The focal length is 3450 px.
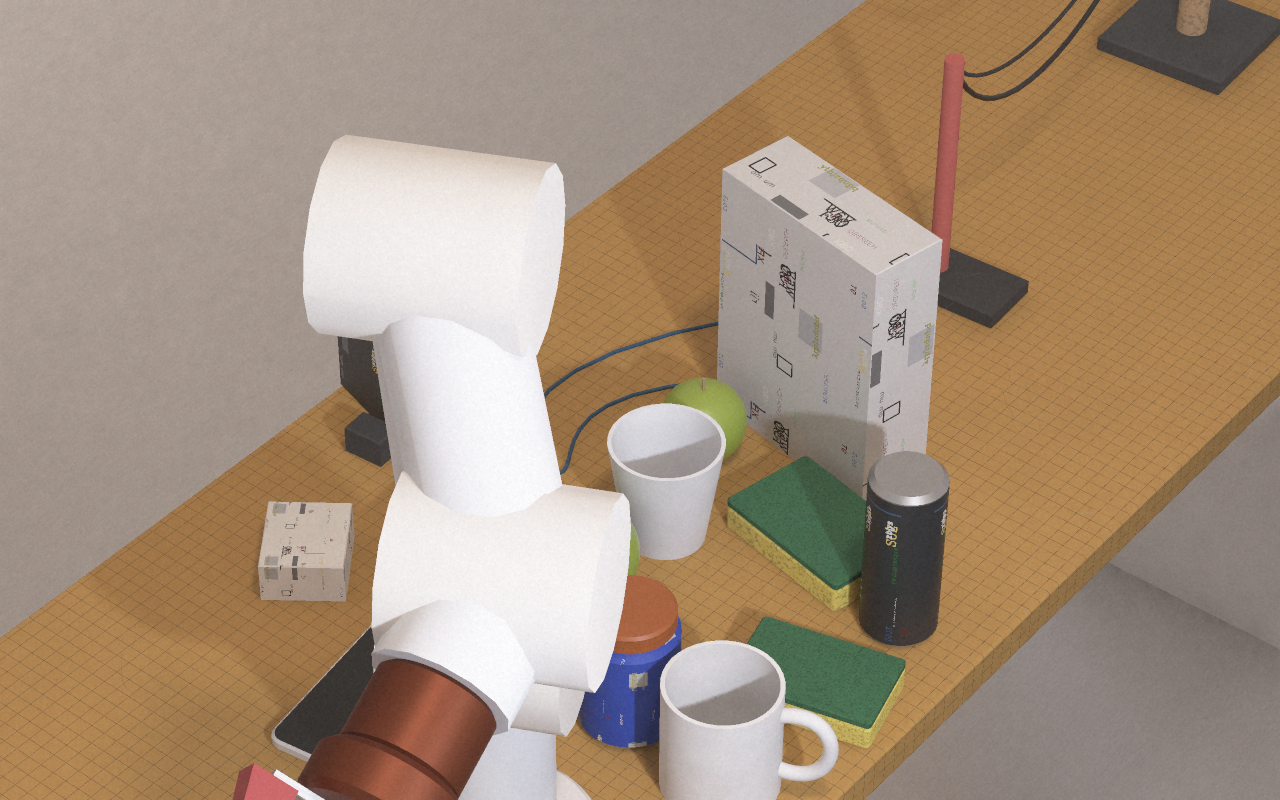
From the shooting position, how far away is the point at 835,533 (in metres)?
2.349

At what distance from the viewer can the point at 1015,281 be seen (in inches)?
101.61

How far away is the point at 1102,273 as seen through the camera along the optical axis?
2.613 m

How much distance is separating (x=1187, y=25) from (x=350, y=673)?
3.213 ft

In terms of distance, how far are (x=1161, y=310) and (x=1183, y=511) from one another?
0.768 meters

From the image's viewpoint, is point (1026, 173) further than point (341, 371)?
Yes

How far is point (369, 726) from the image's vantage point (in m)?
1.682

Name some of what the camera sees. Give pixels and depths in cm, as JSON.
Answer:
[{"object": "block", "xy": [368, 439], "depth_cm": 242.7}, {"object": "can", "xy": [903, 548], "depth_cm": 223.9}]

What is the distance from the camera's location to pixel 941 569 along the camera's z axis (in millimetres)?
2275

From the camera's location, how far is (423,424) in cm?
171.7

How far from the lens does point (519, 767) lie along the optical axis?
2.043 metres

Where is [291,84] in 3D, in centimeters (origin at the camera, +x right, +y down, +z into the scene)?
(-40.8, -37.0, 404.4)

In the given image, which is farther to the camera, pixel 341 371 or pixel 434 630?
pixel 341 371

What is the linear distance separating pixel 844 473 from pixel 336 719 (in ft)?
1.340

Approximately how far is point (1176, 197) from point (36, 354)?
1.440m

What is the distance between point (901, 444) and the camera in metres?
2.395

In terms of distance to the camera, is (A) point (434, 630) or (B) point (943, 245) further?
(B) point (943, 245)

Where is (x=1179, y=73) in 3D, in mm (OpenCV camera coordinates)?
(438, -265, 2803)
